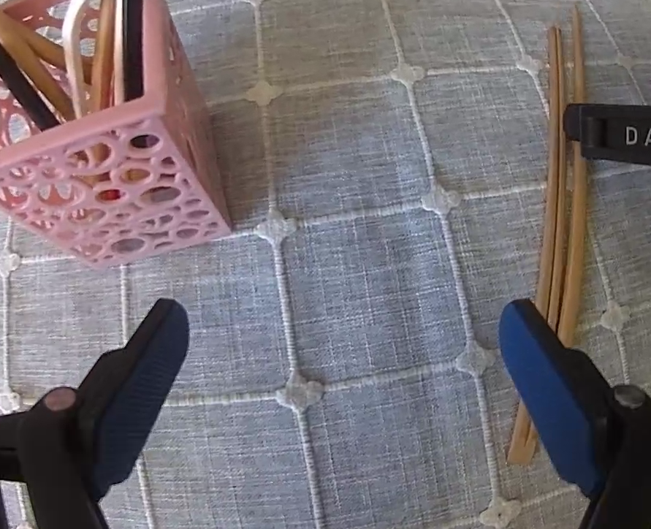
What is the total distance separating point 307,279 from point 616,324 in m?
0.141

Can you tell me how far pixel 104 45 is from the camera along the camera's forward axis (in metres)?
0.121

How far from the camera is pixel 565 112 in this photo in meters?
0.181

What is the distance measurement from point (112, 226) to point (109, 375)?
0.084 meters

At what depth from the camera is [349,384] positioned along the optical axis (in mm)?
174

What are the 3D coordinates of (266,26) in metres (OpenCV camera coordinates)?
(-0.033, -0.126, 0.215)

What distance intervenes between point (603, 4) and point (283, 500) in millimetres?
335

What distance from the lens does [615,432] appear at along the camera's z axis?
2.63 inches

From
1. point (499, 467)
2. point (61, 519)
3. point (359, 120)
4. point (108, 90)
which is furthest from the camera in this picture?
point (359, 120)

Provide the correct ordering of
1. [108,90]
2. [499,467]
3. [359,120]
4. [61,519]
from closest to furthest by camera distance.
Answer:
[61,519] < [108,90] < [499,467] < [359,120]

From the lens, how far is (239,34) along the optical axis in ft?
0.704

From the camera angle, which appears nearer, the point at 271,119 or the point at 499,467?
the point at 499,467

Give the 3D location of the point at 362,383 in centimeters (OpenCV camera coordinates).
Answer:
(1.4, 4.8, 17.4)

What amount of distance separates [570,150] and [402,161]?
86 mm

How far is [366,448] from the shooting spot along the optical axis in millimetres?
168

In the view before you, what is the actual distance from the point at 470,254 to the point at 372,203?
0.157 feet

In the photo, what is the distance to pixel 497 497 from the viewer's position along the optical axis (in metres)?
0.159

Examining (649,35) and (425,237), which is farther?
(649,35)

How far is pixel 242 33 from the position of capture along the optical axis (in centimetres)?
21.5

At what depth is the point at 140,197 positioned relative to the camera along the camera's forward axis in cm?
13.8

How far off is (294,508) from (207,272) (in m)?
0.105

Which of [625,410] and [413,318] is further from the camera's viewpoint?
[413,318]

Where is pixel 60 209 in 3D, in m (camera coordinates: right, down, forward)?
(-0.087, -0.015, 0.129)
